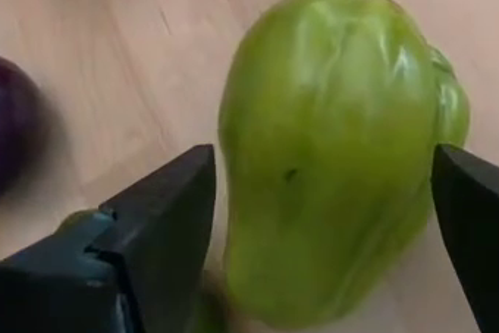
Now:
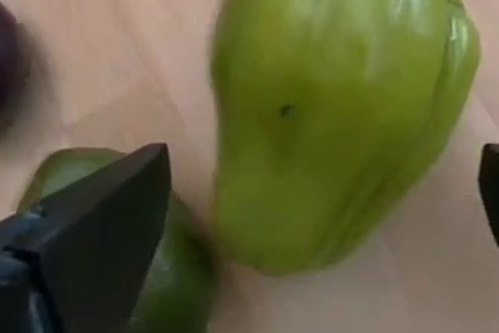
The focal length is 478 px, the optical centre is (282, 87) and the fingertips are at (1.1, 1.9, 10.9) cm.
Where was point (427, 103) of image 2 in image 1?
[421, 164]
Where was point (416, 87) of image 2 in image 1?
[409, 150]
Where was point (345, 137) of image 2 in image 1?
[347, 198]
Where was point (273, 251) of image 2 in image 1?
[285, 307]
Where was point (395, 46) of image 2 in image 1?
[389, 114]
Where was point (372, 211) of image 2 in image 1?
[375, 266]
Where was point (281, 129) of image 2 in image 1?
[286, 192]
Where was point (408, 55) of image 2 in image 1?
[402, 121]
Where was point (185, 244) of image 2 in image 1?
[203, 303]
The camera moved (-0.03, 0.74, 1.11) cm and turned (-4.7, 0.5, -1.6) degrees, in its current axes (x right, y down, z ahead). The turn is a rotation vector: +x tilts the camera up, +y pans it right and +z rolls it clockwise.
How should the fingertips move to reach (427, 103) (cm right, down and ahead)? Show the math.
Same point in image 1: (421, 164)
Lens distortion: small
With the camera's turn undone = (421, 164) rotated by (4.7, -0.5, 1.6) degrees = (413, 128)
Shift in y = 128 - 103 = 25 px
Pixels from centre = 128 - 87 = 41 px
Depth = (focal length · move down - pixels from centre · move ahead) / shift = (478 · 0.74 - 41 · 1.11) / 25 = (353.72 - 45.51) / 25 = 308.21 / 25 = 12.3 cm
Right of the camera = (x - centre x) · depth / focal length = (427 - 282) · 12.3 / 478 = 3.7 cm
Down from the camera = (y - centre y) · depth / focal length = (103 - 87) · 12.3 / 478 = 0.4 cm
Offset = (right, down, depth) - fingertips = (3.7, 0.4, 12.3) - (1.1, 1.9, 10.9) = (2.6, -1.5, 1.4) cm
Is that point where the fingertips would close? no
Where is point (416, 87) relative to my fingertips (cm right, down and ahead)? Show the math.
Same point in image 1: (409, 150)
Lens distortion: small
With the camera's turn undone = (409, 150) rotated by (4.7, -0.5, 1.6) degrees = (402, 114)
Shift in y = 114 - 87 = 27 px
Pixels from centre = 114 - 87 = 27 px
Depth = (focal length · move down - pixels from centre · move ahead) / shift = (478 · 0.74 - 27 · 1.11) / 27 = (353.72 - 29.97) / 27 = 323.75 / 27 = 12.0 cm
Right of the camera = (x - centre x) · depth / focal length = (416 - 282) · 12.0 / 478 = 3.4 cm
Down from the camera = (y - centre y) · depth / focal length = (87 - 87) · 12.0 / 478 = 0.0 cm
Offset = (right, down, depth) - fingertips = (3.4, 0.0, 12.0) - (1.1, 1.9, 10.9) = (2.3, -1.9, 1.1) cm
Is that point where the fingertips would close? no
